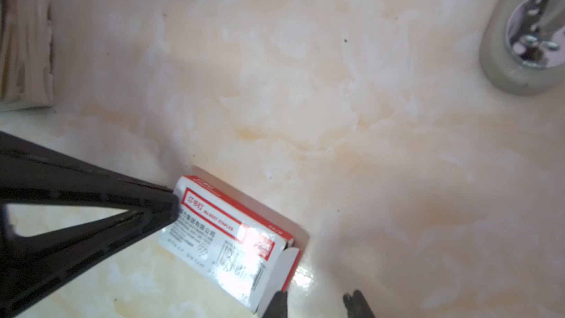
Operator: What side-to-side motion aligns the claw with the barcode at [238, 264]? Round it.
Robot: It's 4 cm to the left.
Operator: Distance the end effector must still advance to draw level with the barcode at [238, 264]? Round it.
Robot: 3 cm along the approach axis.
